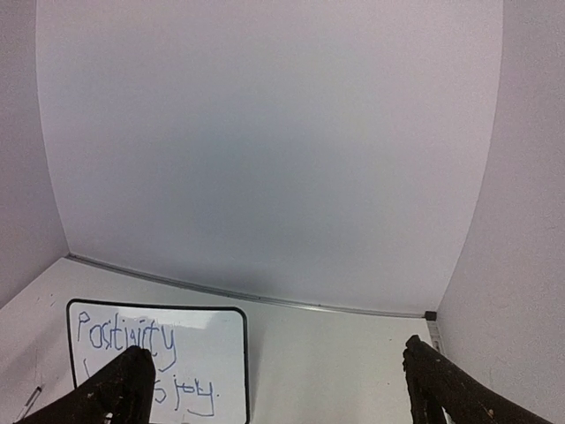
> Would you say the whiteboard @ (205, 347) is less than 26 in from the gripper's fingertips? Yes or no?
Yes
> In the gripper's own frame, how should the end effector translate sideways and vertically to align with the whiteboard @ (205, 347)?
Left: 4.3 in, down: 11.2 in
